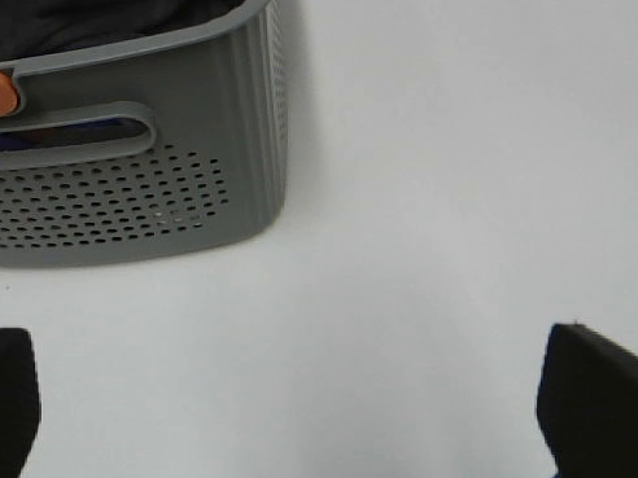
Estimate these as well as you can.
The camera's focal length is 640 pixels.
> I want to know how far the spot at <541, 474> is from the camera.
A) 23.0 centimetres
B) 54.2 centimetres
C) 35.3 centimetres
C)
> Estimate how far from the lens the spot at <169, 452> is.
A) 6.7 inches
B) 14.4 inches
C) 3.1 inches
B)
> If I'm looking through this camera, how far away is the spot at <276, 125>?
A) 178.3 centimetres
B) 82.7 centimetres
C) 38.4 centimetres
C)
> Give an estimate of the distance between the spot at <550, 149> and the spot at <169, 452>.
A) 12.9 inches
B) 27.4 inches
A)
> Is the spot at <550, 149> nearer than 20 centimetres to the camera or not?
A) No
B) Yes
A)
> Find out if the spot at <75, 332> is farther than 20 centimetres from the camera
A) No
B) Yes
B)
